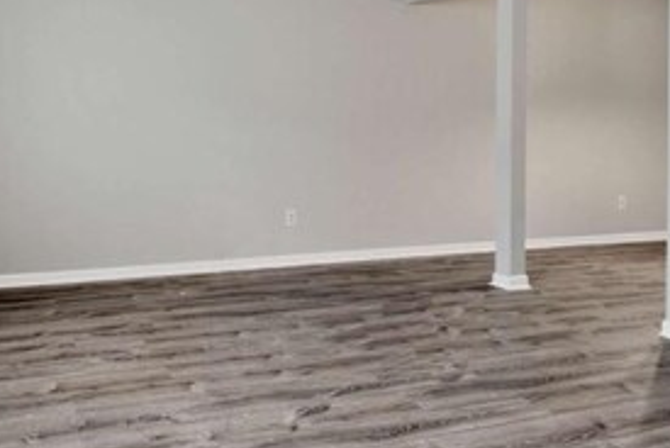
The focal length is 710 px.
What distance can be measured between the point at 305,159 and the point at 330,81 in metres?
0.67

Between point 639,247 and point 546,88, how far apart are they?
5.58 feet

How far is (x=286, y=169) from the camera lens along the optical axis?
223 inches

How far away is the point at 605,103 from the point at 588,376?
4391 millimetres

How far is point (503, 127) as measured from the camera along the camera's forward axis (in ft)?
16.7

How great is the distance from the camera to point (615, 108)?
7088 millimetres

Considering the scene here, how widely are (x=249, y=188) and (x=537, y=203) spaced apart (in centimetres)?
282

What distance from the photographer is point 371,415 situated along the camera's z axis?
2811 mm

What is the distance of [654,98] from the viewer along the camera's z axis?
7284 millimetres

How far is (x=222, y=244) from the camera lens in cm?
550

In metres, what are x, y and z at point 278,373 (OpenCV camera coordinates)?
(-0.26, 0.66, 3.25)

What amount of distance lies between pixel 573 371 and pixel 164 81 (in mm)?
3395

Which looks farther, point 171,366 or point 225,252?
point 225,252

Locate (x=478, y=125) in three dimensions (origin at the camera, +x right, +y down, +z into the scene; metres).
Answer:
(1.26, -0.90, 6.44)

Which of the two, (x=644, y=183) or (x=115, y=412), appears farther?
(x=644, y=183)

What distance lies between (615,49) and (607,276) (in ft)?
8.62

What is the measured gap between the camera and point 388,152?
19.9 ft

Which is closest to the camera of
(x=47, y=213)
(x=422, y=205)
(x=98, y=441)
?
(x=98, y=441)

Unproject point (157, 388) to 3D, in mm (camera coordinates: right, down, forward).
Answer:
(-762, 688, 3023)

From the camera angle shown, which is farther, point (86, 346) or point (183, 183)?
point (183, 183)

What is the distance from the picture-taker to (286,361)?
11.2ft

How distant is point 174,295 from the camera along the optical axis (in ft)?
15.3

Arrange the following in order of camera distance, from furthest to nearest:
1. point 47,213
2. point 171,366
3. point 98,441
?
point 47,213 > point 171,366 > point 98,441
